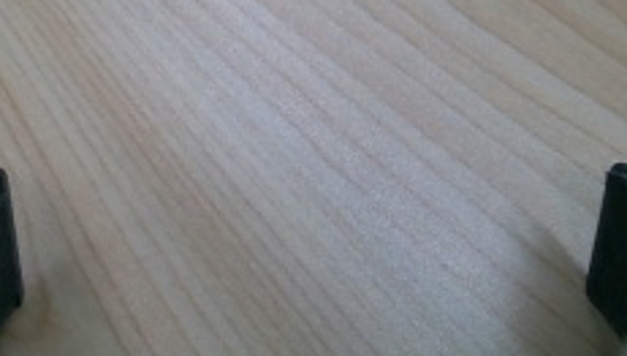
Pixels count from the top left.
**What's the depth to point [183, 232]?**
9.8 cm

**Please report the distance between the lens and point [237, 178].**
10.4 cm

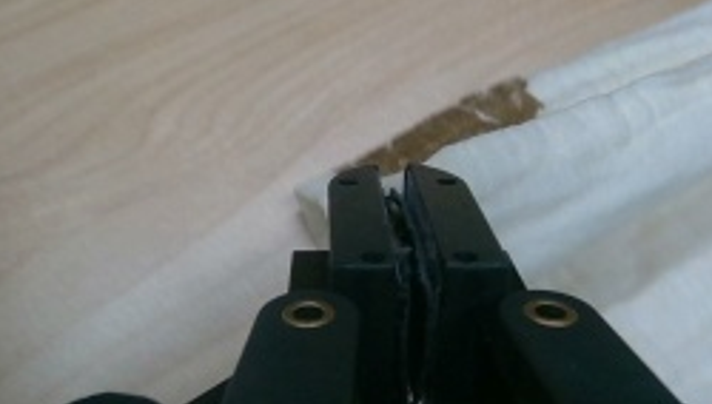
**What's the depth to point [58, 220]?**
15.1 cm

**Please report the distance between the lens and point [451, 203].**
10.0 cm

